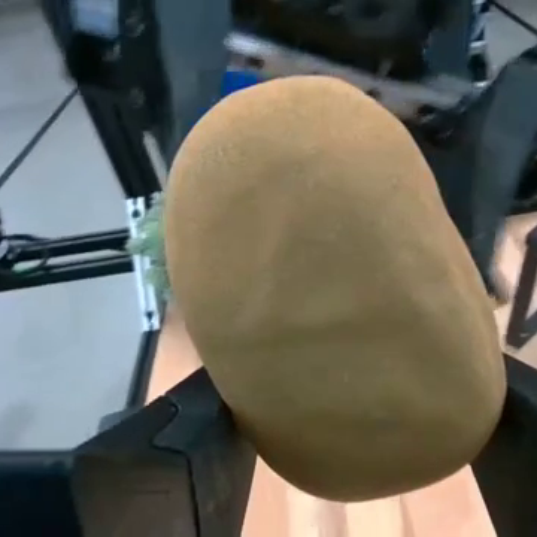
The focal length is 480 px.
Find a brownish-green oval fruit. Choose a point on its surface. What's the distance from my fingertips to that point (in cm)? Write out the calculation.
Where the fingertips would meet: at (352, 354), depth ~ 10.9 cm
Brownish-green oval fruit: at (336, 308), depth ~ 6.7 cm
Forward = object depth - fingertip depth = 6.7 - 10.9 = -4.2 cm
Right of the fingertips ~ -0.6 cm
Down from the fingertips ~ -1.4 cm
Distance = sqrt(forward**2 + right**2 + down**2) = sqrt((-4.2)**2 + (-0.6)**2 + (-1.4)**2) = 4.5 cm
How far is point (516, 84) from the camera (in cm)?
13.8
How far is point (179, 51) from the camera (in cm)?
12.2
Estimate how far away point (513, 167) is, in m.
0.13
